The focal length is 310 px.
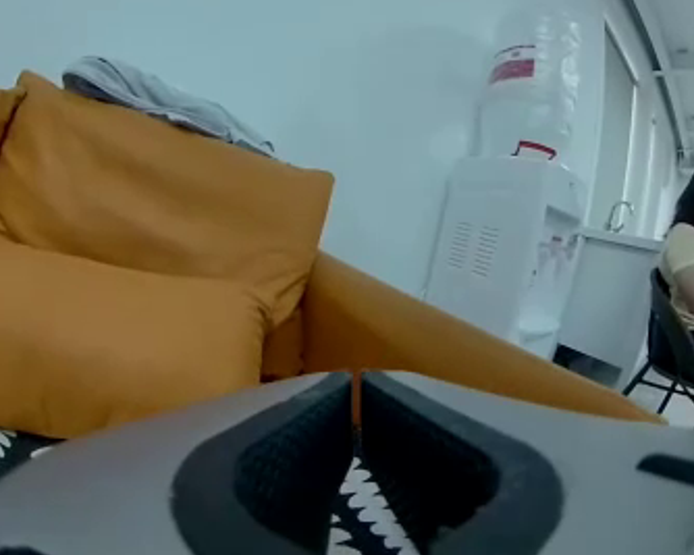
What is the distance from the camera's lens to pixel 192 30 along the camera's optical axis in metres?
0.43

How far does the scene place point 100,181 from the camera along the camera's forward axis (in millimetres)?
302

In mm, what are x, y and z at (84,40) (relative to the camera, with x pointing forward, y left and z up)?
(351, 463, 386)

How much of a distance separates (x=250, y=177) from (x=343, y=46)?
1.393 ft

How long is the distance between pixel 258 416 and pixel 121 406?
0.700 feet

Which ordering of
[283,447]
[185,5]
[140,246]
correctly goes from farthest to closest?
[185,5] > [140,246] > [283,447]

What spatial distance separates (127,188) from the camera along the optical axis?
0.32 m

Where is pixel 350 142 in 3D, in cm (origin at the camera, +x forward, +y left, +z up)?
(65.2, -0.6, 29.8)

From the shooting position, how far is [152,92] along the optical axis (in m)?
0.37

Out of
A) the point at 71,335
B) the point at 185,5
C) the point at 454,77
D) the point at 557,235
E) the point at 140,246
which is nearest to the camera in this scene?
the point at 71,335

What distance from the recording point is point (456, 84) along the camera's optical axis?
0.75 metres

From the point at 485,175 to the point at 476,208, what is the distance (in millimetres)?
86

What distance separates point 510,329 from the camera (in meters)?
0.66

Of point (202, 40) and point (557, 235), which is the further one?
point (557, 235)

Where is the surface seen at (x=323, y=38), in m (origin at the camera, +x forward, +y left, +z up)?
(0.553, 0.054, 0.509)

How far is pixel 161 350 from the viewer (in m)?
0.24

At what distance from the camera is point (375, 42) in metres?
0.61

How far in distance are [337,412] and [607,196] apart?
2421 millimetres

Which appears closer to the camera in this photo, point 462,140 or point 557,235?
point 557,235

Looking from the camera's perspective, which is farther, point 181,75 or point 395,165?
point 395,165

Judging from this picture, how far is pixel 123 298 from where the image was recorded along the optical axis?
242mm

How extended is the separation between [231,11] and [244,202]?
0.42m

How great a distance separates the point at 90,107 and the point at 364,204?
1.832 feet
